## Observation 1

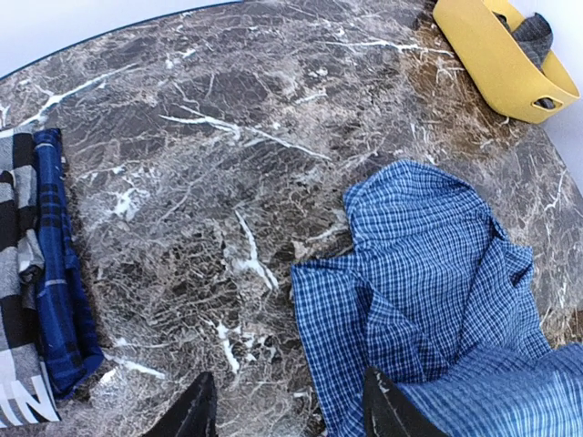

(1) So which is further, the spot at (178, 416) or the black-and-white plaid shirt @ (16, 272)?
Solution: the black-and-white plaid shirt @ (16, 272)
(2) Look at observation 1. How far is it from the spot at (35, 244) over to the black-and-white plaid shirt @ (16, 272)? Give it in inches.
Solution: 1.0 inches
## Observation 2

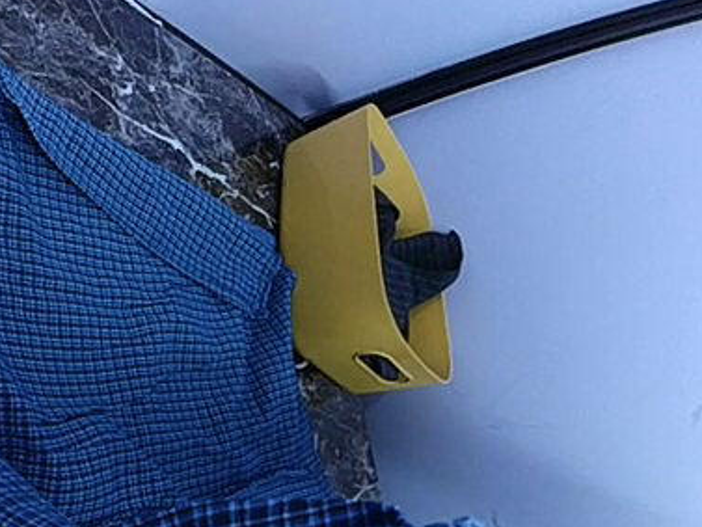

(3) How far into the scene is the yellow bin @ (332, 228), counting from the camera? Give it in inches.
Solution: 24.4 inches
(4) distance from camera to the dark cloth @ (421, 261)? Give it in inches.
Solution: 30.7 inches
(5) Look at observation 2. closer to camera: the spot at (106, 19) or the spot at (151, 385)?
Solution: the spot at (151, 385)
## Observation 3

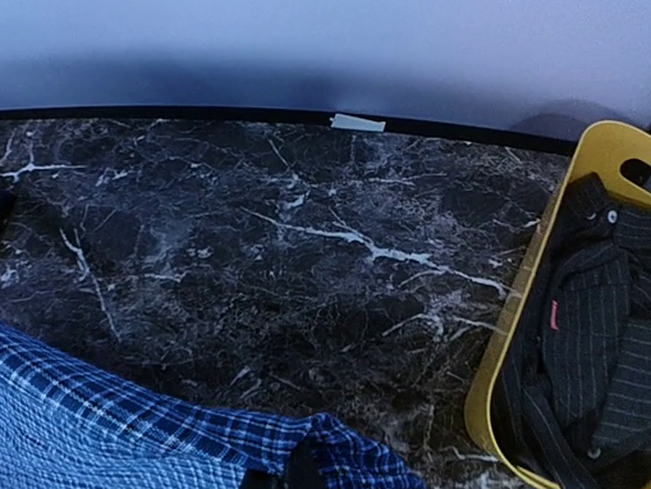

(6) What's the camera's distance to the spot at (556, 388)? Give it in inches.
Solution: 12.0 inches
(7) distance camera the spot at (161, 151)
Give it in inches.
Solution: 19.1 inches
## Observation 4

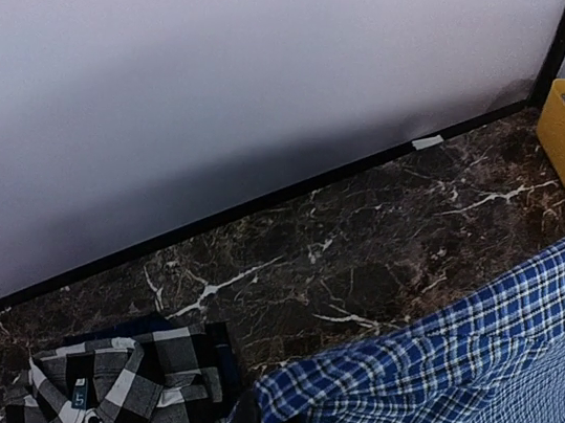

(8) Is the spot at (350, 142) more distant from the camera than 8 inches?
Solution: yes
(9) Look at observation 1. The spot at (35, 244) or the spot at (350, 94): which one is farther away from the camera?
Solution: the spot at (350, 94)
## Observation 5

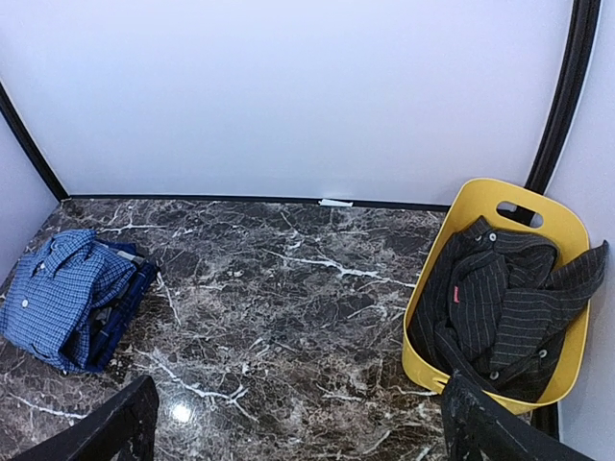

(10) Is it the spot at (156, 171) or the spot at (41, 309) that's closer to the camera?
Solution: the spot at (41, 309)
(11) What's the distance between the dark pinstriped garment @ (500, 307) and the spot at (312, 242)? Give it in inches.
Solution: 12.3 inches
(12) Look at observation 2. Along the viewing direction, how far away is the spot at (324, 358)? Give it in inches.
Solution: 24.5 inches
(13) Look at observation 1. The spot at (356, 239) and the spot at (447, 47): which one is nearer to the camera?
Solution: the spot at (356, 239)
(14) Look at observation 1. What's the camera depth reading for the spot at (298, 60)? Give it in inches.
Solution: 13.5 inches
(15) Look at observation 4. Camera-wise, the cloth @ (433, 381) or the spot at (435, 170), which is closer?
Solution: the cloth @ (433, 381)
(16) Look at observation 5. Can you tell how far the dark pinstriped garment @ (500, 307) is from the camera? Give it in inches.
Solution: 13.8 inches
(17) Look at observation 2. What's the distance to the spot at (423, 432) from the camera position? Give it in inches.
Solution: 31.4 inches
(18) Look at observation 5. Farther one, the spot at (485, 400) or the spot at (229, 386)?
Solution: the spot at (229, 386)
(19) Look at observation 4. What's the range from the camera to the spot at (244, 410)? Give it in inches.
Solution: 3.0 inches
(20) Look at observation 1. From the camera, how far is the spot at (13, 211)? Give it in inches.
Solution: 6.7 inches
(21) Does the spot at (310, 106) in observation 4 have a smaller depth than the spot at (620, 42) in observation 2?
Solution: yes
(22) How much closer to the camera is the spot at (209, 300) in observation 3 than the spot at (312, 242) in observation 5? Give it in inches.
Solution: 5.6 inches
